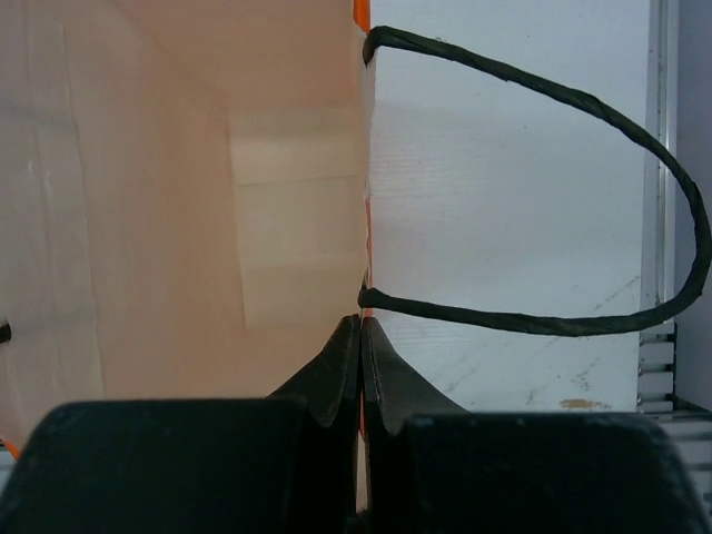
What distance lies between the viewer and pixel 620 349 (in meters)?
0.406

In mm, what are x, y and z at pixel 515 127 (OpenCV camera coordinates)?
(134, -131, 388)

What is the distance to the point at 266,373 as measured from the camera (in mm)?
385

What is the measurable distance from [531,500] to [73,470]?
0.105 ft

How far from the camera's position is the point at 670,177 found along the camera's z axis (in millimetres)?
404

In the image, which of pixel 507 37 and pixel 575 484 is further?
pixel 507 37

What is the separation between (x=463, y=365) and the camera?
405 millimetres

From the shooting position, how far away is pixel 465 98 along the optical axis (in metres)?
0.385

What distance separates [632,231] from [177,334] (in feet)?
1.285

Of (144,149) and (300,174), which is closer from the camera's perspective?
(144,149)

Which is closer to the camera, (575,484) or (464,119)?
(575,484)

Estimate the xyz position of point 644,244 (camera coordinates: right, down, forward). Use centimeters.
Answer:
(26.0, -2.8, 40.3)

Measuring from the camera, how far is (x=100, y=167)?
9.04 inches

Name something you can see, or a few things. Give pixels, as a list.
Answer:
- cord handle [623, 322]

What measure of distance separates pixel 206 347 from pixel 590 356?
1.112 ft

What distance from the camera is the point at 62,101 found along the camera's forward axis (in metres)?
0.208

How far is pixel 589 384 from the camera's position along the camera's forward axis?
40.9 centimetres

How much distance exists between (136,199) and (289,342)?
7.09 inches
